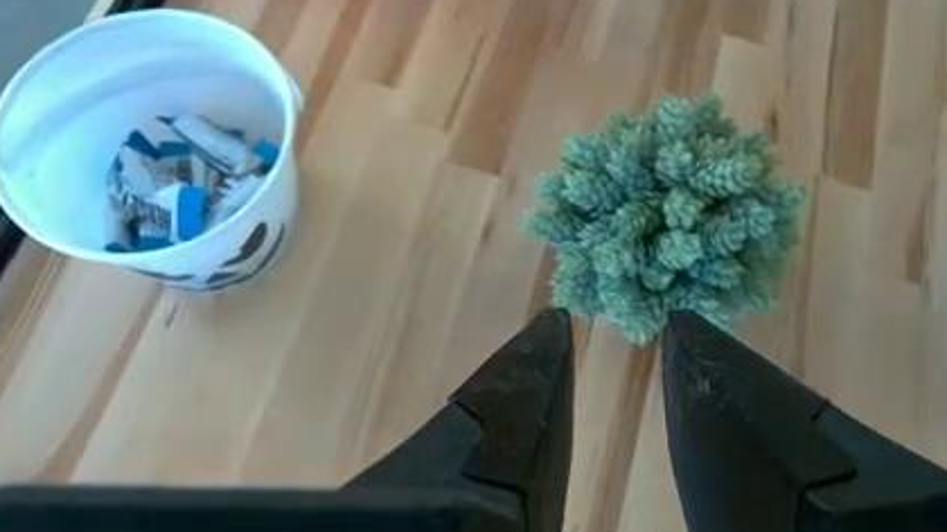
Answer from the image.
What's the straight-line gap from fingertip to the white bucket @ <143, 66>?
41.5cm.
